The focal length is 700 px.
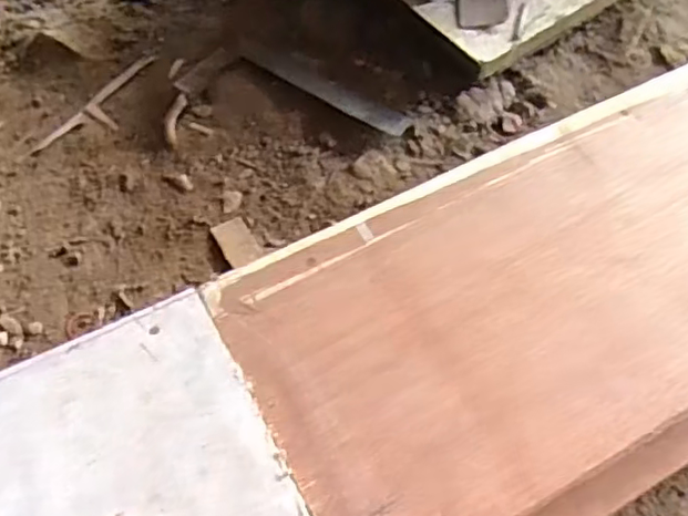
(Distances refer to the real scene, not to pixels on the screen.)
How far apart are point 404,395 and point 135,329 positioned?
19.3 cm

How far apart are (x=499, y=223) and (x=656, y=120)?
180mm

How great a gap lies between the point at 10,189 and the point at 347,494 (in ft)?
1.724

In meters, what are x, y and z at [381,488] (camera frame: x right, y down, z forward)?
(0.023, 0.144, 0.436)

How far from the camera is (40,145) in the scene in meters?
0.779

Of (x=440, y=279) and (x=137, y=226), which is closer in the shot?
(x=440, y=279)

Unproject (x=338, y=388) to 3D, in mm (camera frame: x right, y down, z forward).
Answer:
(-4, 88, 472)

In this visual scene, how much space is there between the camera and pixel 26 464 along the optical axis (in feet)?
1.431

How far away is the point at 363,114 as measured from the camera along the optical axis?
2.442ft

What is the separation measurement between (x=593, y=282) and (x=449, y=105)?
31.6 cm

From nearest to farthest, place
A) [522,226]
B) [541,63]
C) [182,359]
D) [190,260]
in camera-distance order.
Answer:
[182,359] → [522,226] → [190,260] → [541,63]

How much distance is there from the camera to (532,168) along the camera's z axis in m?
0.562

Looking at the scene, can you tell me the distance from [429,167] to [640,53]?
28.0 cm

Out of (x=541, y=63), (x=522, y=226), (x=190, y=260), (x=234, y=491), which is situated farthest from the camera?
(x=541, y=63)

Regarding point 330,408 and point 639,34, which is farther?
point 639,34

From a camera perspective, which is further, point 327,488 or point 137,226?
point 137,226

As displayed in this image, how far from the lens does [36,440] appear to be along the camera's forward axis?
0.444 m

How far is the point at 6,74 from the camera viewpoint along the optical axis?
82.7 cm

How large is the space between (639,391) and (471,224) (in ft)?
0.542

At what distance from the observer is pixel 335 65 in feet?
2.612

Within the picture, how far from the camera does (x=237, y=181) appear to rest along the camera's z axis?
2.438 feet

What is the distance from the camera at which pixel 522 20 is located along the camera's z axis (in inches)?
29.23

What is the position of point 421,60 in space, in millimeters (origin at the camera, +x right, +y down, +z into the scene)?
(87, -222, 783)
